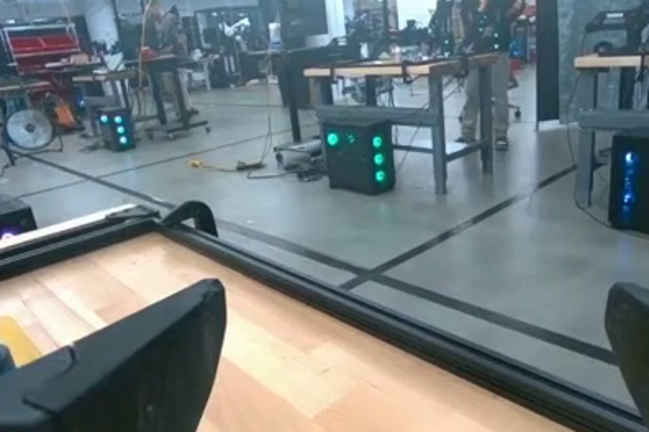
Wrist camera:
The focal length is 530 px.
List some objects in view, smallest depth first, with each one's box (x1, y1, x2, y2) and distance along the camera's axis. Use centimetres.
1. black computer tower: [321, 118, 395, 195]; 344.4 cm
2. round floor fan: [7, 110, 56, 151]; 479.3 cm
3. black computer tower: [98, 108, 136, 152]; 496.9 cm

